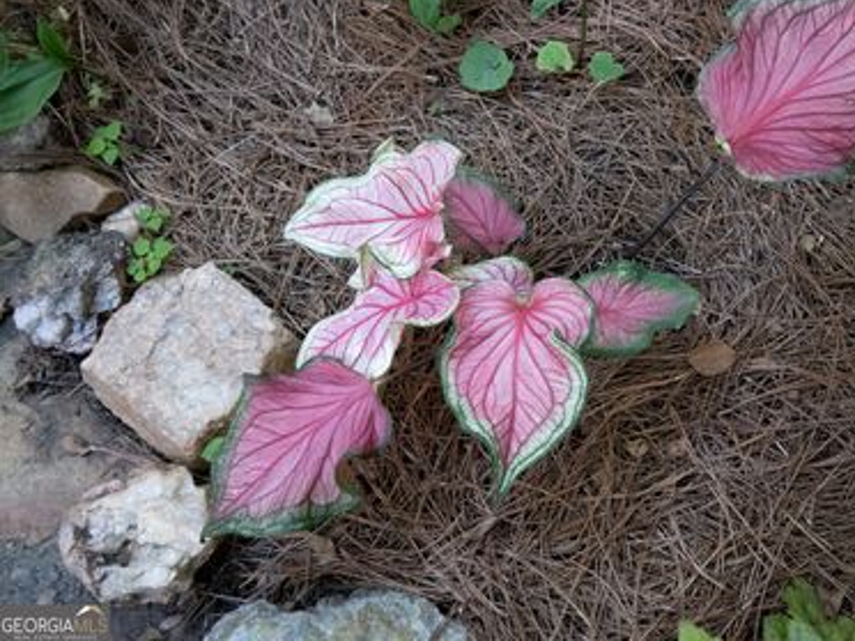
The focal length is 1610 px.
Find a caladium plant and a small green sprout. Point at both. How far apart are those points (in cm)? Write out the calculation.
Caladium plant: pixel (424, 288), depth ≈ 109.2 cm
Small green sprout: pixel (150, 244), depth ≈ 124.3 cm
Difference across the image ≈ 22.5 cm
Depth difference = 124.3 - 109.2 = 15.1 cm
Total distance = √(difference across the image² + depth difference²) = √(22.5² + 15.1²) = 27.1 cm
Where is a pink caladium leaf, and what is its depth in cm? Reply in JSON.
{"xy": [844, 60], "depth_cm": 97.8}
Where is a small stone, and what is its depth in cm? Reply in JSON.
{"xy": [185, 357], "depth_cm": 118.3}
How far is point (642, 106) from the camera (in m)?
1.25
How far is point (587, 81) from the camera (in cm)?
126.2
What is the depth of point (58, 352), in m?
1.22
